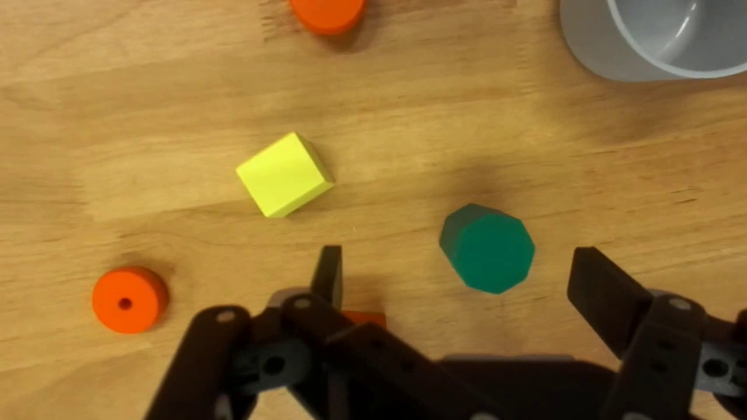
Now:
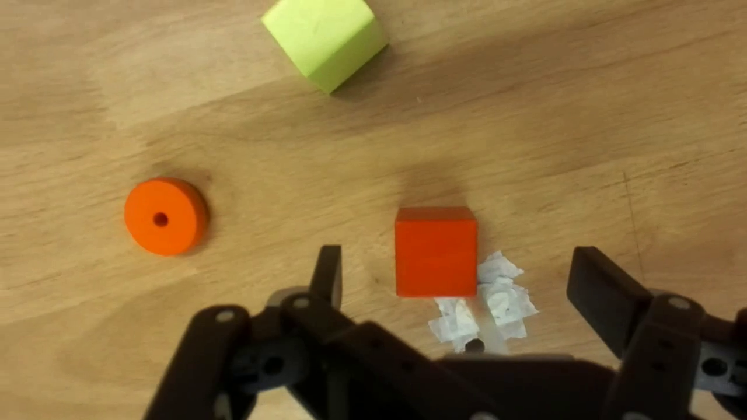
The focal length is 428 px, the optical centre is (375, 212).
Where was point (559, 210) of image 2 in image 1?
[453, 323]
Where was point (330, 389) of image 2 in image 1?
on the gripper
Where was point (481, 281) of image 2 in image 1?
hidden
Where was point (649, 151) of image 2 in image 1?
[520, 286]
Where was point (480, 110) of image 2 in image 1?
[400, 242]
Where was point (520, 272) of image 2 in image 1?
hidden
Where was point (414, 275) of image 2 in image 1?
hidden
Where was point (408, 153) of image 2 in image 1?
hidden
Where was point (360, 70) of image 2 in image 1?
[311, 201]
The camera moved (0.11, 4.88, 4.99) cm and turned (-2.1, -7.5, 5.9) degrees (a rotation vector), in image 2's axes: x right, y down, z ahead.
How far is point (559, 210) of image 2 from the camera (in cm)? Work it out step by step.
In image 1: (453, 323)
Lens distortion: small
Corrected for the turn = (453, 323) rotated by (2.1, 7.5, -5.9) degrees = (522, 298)
Disparity in y = 298 - 210 = 88 px
Pixels from centre = 298 - 212 = 86 px
Depth = (focal length * move down - pixels from centre * move ahead) / disparity = (428 * 4.88 - 86 * 4.99) / 88 = (2088.64 - 429.14) / 88 = 1659.5 / 88 = 18.9 cm
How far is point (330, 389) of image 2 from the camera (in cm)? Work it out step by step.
In image 1: it moves with the camera, so can't triangulate
Depth by eye ~ 9.7 cm
